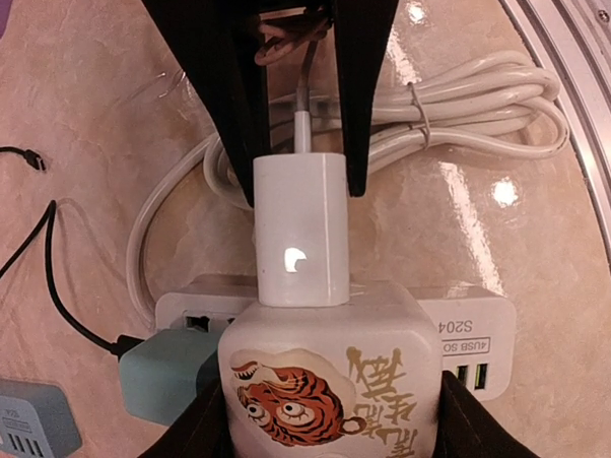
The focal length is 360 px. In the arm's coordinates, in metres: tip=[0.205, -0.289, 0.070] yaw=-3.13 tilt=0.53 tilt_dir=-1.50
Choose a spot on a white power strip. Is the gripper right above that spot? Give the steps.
White power strip: pixel (474, 320)
Spot straight below the gripper: (330, 392)
Offset right in the image ≈ 0.058 m
Offset up in the image ≈ 0.009 m
Image right, in the arm's axes = (cos(yaw), sin(yaw)) = (cos(-3.13), sin(-3.13)) = (-1.000, -0.012)
Image up, in the arm's axes = (-sin(yaw), cos(yaw)) = (0.012, -1.000)
Move = offset right * image right + offset up * image up = 0.058 * (-1.000, -0.012) + 0.009 * (0.012, -1.000) = (-0.058, -0.010) m
New position = tip + move = (0.205, -0.289) + (-0.058, -0.010) = (0.147, -0.299) m
Distance to move = sqrt((-0.058)^2 + (-0.010)^2) = 0.059 m
Lined up (within 0.02 m)? 0.059 >= 0.02, so no
